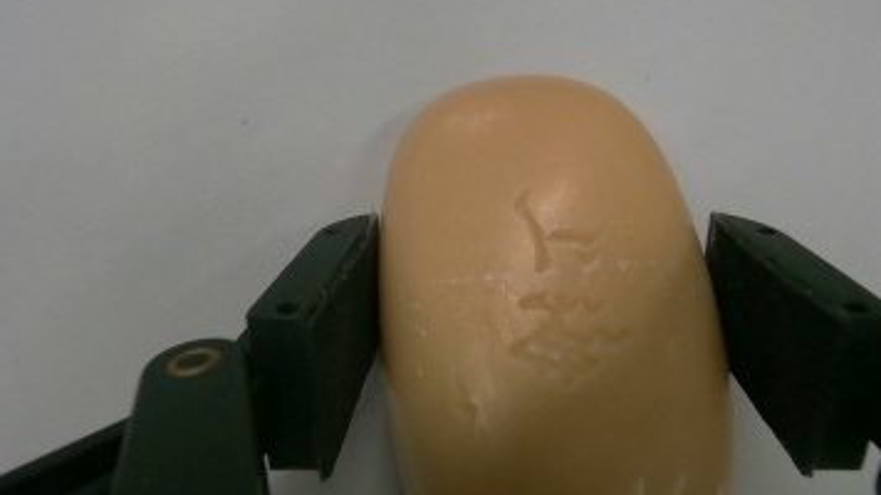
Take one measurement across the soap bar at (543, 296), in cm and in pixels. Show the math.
True size ≈ 5.1 cm
Endpoints: (382, 296), (711, 296)
Size in the image = 711 - 382 = 329 px
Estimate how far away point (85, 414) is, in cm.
9.7
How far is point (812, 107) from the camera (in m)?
0.13
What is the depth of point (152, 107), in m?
0.12
